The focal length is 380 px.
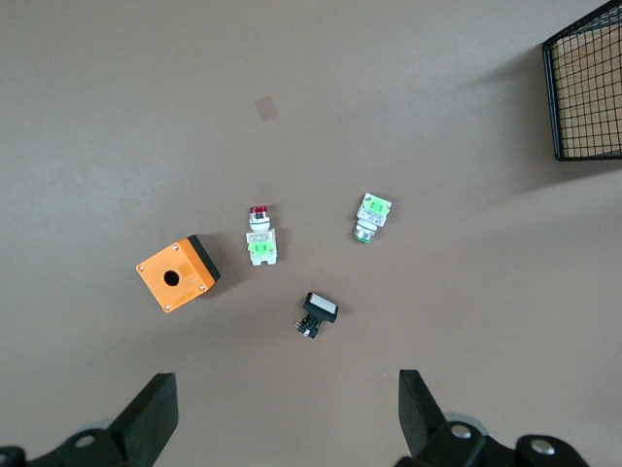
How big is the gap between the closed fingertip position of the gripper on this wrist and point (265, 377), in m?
0.464

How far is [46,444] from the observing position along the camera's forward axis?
0.636 metres

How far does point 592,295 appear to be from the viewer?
0.547 meters

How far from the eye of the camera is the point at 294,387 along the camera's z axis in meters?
0.597

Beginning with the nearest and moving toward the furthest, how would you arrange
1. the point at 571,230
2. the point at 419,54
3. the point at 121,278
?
the point at 419,54, the point at 571,230, the point at 121,278

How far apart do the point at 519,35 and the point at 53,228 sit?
0.713 meters

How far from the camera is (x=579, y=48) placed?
0.478 metres

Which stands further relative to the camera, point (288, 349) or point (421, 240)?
point (288, 349)

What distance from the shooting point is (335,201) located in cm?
54.0

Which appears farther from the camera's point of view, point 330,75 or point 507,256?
point 507,256

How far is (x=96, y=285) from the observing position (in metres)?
0.580

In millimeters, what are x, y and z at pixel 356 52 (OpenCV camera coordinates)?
(56, -248, 502)

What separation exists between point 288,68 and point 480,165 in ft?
0.973

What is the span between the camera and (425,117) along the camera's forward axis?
51.3cm

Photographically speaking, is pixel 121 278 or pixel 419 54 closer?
pixel 419 54

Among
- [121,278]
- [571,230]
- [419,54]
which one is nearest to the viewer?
[419,54]

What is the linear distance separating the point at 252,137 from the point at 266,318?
0.269 m

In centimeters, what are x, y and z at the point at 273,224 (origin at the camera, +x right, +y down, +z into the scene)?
(-5.9, -2.0, 55.0)

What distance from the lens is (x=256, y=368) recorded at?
594 mm

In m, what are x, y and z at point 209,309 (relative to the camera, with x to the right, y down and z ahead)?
(-0.161, 0.111, 0.579)

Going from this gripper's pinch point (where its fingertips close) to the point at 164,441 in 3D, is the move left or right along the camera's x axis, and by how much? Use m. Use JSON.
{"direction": "left", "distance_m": 0.043}

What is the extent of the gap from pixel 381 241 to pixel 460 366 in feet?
0.763

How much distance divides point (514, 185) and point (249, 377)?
19.30 inches

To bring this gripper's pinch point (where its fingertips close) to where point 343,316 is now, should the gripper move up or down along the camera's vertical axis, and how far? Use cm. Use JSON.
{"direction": "down", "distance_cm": 5.7}

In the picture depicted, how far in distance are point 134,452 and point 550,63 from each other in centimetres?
60.2

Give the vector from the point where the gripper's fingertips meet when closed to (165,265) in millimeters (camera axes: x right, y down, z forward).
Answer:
(-188, -26, 338)

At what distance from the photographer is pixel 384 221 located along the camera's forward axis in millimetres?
513
